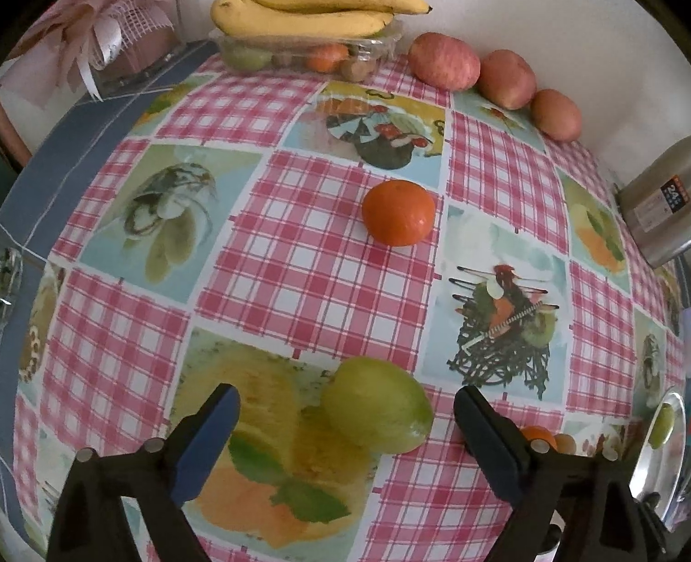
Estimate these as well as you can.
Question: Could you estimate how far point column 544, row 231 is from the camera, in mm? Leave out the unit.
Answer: 179

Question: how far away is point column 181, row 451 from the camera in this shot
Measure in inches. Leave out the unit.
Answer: 2.2

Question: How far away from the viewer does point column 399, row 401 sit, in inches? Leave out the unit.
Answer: 3.8

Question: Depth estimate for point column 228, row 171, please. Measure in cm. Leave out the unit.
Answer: 16.6

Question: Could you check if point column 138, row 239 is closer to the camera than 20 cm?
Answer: yep

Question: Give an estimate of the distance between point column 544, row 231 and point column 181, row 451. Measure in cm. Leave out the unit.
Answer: 25.1

